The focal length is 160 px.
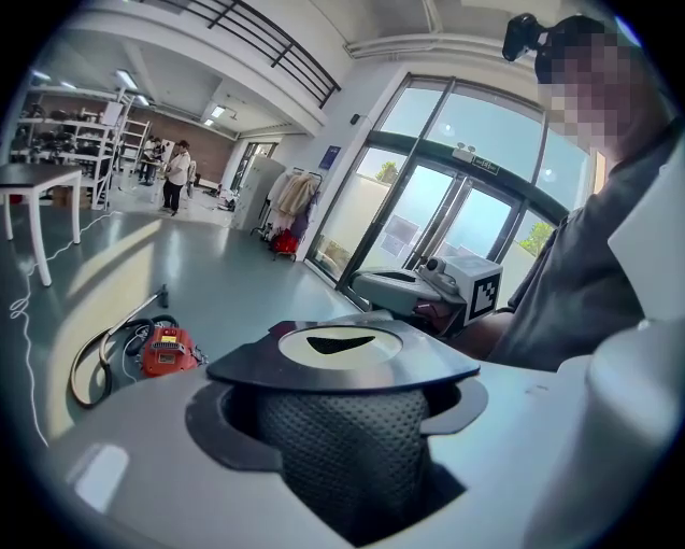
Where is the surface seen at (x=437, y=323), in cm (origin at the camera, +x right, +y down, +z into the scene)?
(10.6, 5.5, 16.4)

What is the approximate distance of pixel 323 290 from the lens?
7.661 ft

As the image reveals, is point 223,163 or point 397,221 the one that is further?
point 223,163

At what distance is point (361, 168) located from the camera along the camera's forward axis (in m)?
2.354

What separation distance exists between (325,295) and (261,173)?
266.7 centimetres

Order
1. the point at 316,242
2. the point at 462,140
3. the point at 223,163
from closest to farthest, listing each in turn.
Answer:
the point at 462,140
the point at 316,242
the point at 223,163

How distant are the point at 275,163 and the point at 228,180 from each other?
13.337ft

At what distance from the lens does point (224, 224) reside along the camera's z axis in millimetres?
2857

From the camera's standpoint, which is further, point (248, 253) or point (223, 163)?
point (223, 163)

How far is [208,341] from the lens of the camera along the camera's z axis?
0.856 meters

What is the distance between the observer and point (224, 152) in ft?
15.435

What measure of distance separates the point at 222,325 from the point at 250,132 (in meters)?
6.451

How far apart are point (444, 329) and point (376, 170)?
2676mm

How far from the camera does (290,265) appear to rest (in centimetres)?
252.0

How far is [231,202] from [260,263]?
3.760 meters

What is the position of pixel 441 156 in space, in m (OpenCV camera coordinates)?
(1.278, -1.522, 1.635)

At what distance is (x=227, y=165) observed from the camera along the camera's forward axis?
16.722 feet

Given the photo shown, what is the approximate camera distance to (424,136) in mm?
1734

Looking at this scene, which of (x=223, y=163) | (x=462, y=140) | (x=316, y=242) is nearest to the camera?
(x=462, y=140)

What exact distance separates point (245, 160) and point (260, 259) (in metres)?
5.258

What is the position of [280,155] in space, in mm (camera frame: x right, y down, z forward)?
(-1436, -2734, 3119)

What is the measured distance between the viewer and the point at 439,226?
5.768 feet
